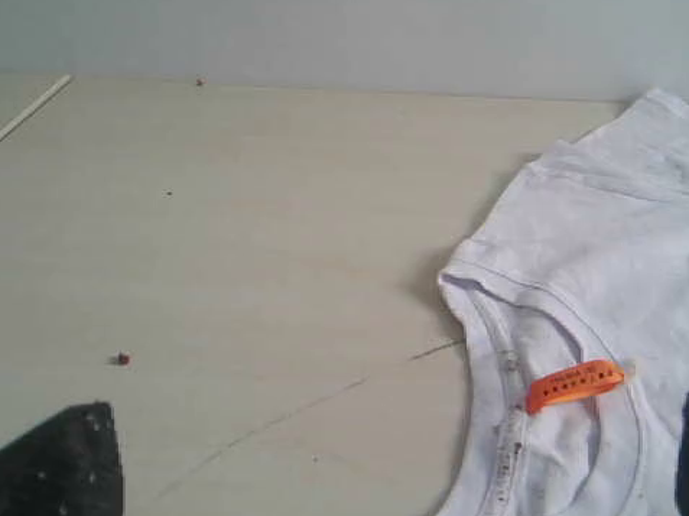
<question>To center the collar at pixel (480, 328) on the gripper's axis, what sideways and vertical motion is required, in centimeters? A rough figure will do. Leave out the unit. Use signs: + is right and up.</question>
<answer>5, -10</answer>
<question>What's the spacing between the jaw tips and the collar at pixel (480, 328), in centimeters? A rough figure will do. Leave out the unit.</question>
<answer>28</answer>
